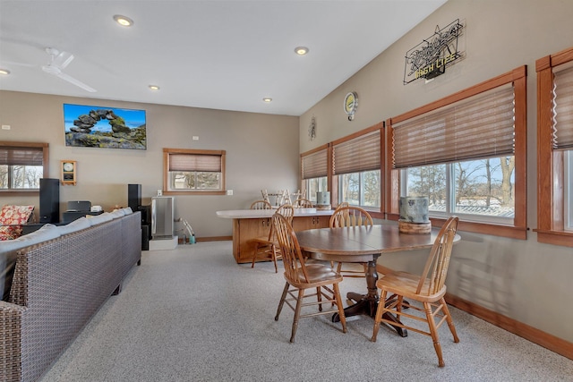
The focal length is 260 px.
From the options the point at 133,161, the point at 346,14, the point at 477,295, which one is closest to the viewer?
the point at 477,295

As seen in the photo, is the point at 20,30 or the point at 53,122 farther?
the point at 53,122

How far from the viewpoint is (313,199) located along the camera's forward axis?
626 centimetres

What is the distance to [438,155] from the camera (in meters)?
2.71

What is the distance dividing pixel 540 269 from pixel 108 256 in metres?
3.58

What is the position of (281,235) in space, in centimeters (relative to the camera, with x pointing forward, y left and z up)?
(207, 4, -35)

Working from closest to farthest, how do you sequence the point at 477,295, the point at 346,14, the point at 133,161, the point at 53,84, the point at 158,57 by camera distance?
the point at 477,295, the point at 346,14, the point at 158,57, the point at 53,84, the point at 133,161

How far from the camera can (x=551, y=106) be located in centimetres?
180

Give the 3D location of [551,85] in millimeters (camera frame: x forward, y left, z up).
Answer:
(1812, -1822, 727)

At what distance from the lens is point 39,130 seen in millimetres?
4953

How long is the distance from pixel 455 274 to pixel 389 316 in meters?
0.85

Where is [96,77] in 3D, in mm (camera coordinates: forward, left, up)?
(4203, 3039, 1816)

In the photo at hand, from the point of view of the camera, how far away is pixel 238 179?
6082mm

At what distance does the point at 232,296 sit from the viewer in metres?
2.78

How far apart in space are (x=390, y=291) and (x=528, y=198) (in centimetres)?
125

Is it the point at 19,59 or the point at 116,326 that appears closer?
the point at 116,326

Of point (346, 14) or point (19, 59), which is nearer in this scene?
point (346, 14)

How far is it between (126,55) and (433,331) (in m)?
4.53

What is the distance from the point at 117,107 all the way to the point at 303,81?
3801mm

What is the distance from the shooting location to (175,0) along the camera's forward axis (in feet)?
8.32

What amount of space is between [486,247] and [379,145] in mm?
1828

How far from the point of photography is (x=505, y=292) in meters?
2.09

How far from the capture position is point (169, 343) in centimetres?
192
